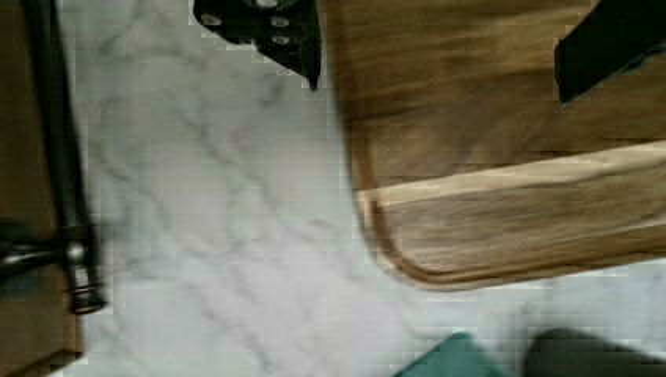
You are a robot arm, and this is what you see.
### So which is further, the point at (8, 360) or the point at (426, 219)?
point at (426, 219)

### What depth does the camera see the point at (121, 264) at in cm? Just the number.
39.2

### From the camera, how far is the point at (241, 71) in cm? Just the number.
39.9

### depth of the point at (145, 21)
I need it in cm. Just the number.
40.1

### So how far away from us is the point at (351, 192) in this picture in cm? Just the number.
39.3

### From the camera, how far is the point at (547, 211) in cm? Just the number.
38.0

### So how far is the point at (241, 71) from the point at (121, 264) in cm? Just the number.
18.4

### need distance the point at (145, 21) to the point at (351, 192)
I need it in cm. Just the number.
22.1

